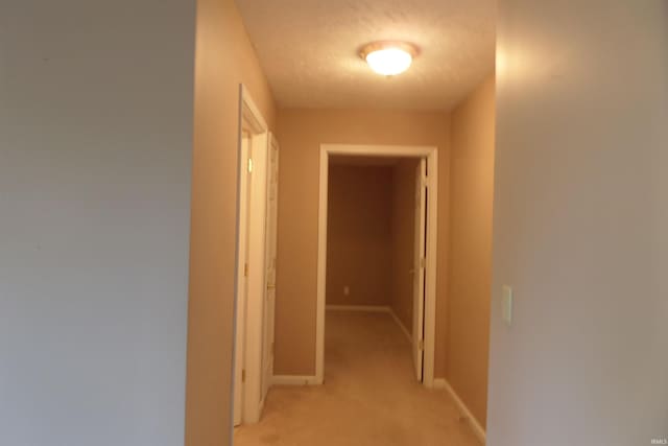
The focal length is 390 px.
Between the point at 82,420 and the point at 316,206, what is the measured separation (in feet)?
7.97

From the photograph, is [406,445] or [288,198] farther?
[288,198]

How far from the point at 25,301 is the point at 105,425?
1.73 ft

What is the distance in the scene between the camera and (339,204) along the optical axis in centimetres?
695

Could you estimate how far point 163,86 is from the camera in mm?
1385

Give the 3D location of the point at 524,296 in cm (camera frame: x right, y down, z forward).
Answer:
(60, 23, 122)

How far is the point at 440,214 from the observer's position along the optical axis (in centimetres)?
356

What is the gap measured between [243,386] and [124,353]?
1.61 metres

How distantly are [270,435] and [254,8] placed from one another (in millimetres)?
2612

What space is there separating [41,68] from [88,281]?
0.79 metres

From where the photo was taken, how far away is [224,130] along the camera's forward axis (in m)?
1.78

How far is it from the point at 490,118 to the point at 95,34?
2328 millimetres

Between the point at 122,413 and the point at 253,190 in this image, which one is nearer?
the point at 122,413

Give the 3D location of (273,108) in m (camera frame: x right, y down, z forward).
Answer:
(-0.50, -0.96, 3.28)

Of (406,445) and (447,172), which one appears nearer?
(406,445)

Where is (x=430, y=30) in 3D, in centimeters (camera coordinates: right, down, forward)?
(52, -104, 211)

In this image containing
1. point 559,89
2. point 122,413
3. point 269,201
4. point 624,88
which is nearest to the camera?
point 624,88

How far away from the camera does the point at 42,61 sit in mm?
1405

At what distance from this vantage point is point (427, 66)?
2590 millimetres

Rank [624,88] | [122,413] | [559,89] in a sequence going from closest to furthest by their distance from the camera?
[624,88], [559,89], [122,413]

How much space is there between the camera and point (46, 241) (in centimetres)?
140

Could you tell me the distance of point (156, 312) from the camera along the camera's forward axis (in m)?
1.37

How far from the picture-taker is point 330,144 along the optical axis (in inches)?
139
